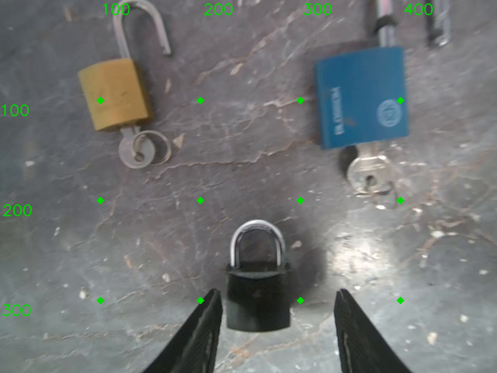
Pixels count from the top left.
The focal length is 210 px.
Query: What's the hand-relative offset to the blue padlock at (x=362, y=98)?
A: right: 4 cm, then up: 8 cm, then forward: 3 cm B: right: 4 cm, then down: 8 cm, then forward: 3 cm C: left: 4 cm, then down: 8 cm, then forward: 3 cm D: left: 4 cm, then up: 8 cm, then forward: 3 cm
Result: A
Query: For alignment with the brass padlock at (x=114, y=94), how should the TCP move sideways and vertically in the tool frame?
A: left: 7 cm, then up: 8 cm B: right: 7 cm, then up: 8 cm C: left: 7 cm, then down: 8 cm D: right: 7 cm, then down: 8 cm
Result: A
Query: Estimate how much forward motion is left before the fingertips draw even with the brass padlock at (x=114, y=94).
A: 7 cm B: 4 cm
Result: B
